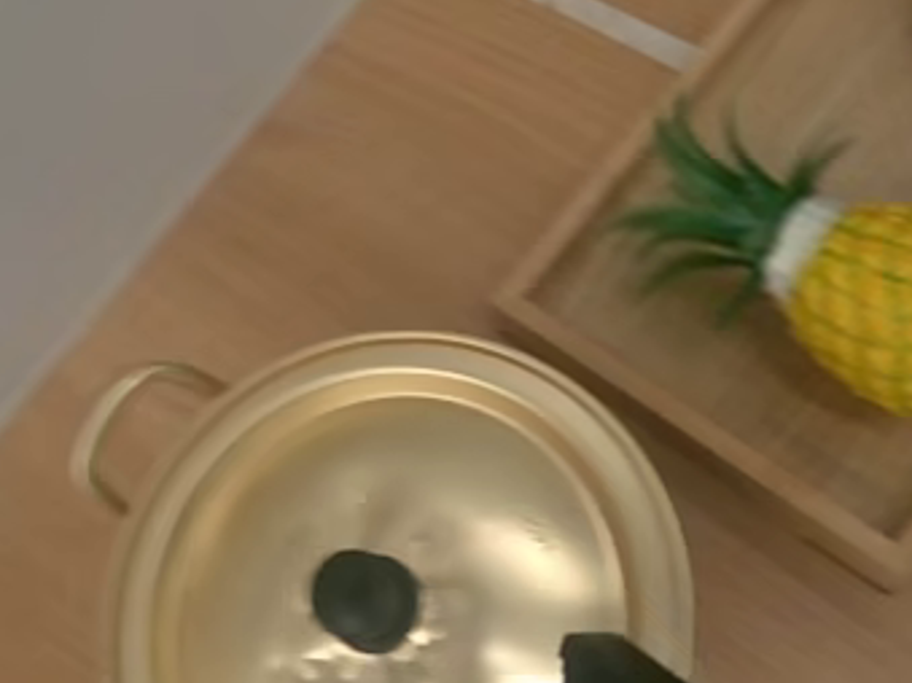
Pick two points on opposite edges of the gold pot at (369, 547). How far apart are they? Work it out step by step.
True span ≈ 16.8 cm
Opposite edges: (111, 678), (690, 588)
Apparent span = √((690 - 111)² + (678 - 588)²) = 586 px
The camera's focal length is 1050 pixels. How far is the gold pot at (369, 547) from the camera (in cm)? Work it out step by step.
Distance from the camera = focal length · true span / apparent span = 1050 · 16.8 / 586 = 30.1 cm
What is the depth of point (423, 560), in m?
0.29
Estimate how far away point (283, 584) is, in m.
0.31
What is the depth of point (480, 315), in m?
0.40
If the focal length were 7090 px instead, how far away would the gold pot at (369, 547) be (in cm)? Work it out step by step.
Distance from the camera = focal length · true span / apparent span = 7090 · 16.8 / 586 = 203.3 cm
